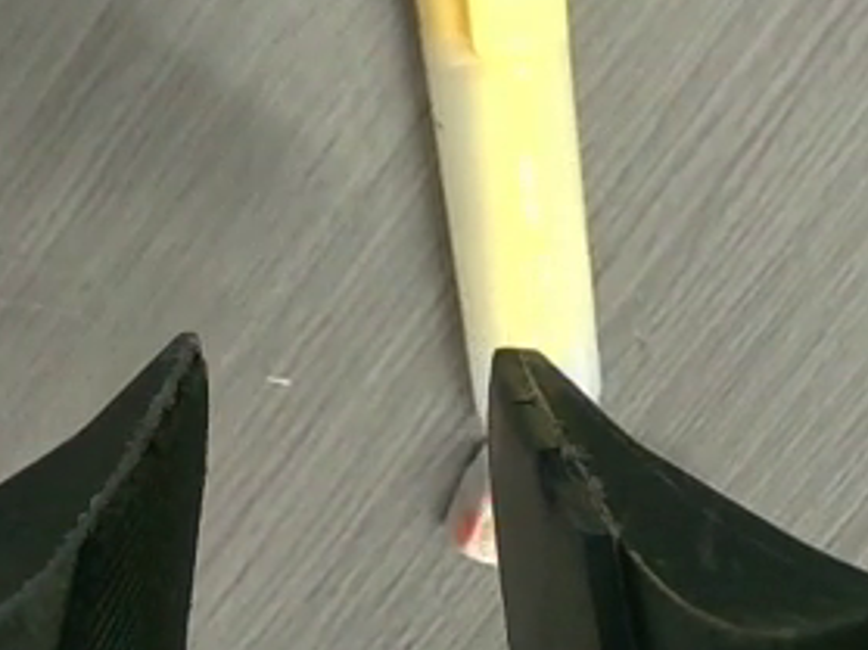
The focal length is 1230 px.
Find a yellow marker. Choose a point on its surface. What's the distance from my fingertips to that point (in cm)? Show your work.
Where the fingertips would meet: pixel (358, 361), depth ≈ 14.9 cm
Yellow marker: pixel (502, 129), depth ≈ 19.5 cm
Ahead = object depth - fingertip depth = 19.5 - 14.9 = 4.6 cm
Right of the fingertips ≈ 2.2 cm
Down from the fingertips ≈ -3.1 cm
Total distance = sqrt(ahead^2 + right^2 + down^2) = sqrt(4.6^2 + 2.2^2 + (-3.1)^2) = 6.0 cm
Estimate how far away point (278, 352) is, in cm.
21.4
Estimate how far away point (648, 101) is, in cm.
21.7
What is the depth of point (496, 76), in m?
0.19
